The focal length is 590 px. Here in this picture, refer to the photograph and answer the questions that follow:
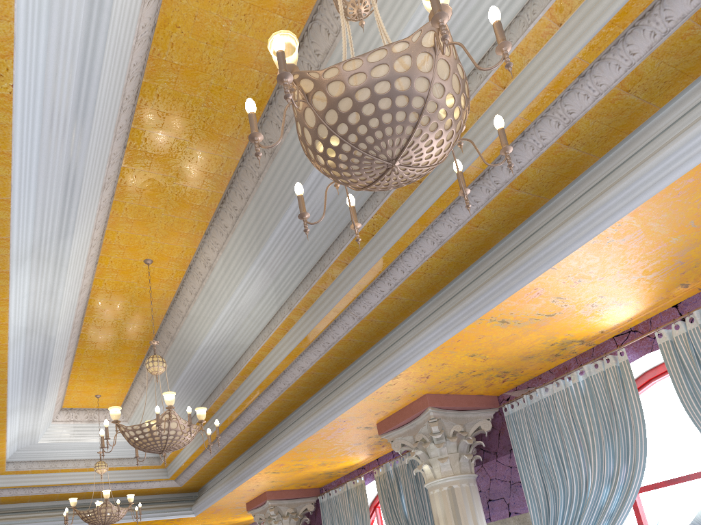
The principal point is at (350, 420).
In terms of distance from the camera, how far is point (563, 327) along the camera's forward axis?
17.0 feet

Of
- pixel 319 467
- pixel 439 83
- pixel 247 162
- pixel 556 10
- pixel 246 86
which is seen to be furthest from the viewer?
pixel 319 467

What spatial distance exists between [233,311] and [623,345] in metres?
3.96

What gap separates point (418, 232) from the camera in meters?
4.56

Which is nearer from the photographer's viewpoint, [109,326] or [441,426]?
[441,426]

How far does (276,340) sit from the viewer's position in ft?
21.2

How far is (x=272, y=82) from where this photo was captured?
4263 millimetres

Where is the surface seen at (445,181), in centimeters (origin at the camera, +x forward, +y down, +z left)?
(409, -166, -67)

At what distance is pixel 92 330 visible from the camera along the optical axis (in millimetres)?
7285

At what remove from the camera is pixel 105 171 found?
452 cm

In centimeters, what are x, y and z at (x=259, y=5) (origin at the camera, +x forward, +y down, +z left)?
(370, -262, 57)

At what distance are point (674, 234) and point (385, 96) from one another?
9.08ft

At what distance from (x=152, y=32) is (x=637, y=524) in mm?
5920

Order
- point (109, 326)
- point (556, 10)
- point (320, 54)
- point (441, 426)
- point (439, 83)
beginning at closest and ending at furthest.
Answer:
point (439, 83) < point (556, 10) < point (320, 54) < point (441, 426) < point (109, 326)

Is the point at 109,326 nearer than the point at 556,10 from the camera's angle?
No

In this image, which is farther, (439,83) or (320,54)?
(320,54)

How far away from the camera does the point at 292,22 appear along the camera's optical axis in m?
3.85

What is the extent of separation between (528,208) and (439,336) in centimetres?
124

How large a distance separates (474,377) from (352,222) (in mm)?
3682

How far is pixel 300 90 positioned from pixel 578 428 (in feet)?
15.1

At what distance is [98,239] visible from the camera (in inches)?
217

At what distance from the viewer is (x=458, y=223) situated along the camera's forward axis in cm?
439

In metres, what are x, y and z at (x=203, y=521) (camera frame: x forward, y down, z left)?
(12.38, 2.16, 3.10)
